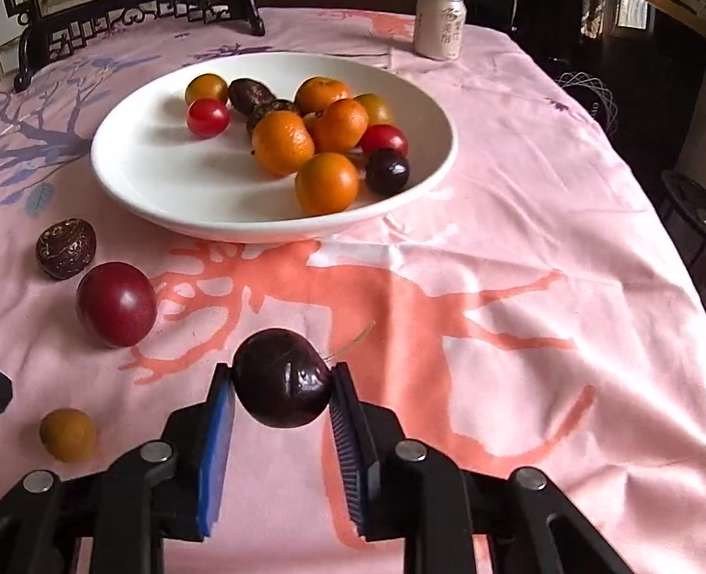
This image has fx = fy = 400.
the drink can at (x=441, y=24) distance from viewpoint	42.0 centimeters
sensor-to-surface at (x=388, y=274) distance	21.1 centimeters
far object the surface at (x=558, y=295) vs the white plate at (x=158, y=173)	the white plate at (x=158, y=173)
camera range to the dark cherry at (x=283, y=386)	10.7 centimeters
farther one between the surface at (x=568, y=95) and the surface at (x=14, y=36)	the surface at (x=14, y=36)
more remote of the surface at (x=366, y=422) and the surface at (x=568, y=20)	the surface at (x=568, y=20)
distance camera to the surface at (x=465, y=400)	17.0 centimeters
